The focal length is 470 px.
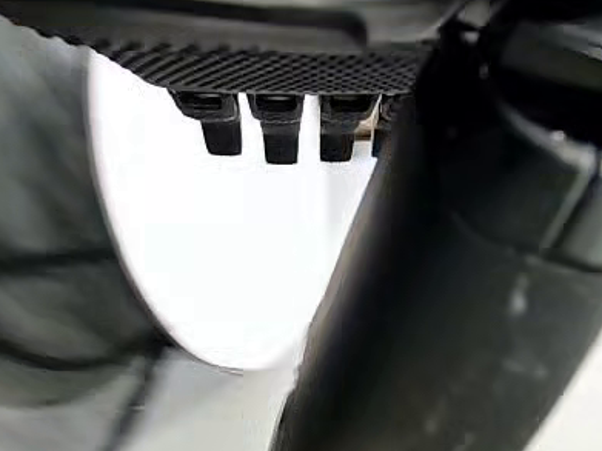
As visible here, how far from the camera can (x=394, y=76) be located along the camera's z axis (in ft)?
0.271

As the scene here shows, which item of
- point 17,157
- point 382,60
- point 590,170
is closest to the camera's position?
point 590,170

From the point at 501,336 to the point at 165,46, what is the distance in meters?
0.058

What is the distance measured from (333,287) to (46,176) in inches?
38.50

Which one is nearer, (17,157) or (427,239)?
(427,239)

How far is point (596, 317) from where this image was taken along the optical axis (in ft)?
0.158

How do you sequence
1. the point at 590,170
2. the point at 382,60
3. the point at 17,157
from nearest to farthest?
the point at 590,170 → the point at 382,60 → the point at 17,157

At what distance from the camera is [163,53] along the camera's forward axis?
0.070 meters

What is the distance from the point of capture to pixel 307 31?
0.055m

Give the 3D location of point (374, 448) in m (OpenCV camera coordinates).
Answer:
(0.010, 0.029, 0.060)

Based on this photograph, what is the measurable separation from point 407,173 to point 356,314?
1.8cm

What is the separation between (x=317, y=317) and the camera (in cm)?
6.7

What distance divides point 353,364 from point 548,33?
41 mm

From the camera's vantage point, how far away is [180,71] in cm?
8.3

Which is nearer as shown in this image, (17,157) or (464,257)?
(464,257)

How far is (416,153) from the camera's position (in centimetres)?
4.7

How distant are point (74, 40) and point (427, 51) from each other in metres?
0.048

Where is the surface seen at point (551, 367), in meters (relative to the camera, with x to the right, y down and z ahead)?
(0.028, 0.016, 0.051)

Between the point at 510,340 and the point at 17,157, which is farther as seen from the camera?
the point at 17,157

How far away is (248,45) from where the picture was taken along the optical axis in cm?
6.2

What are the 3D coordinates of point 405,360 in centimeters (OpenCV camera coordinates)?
(1.2, 1.5, 5.2)

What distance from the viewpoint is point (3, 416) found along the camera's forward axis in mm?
795

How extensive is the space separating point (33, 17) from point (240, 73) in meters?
0.035
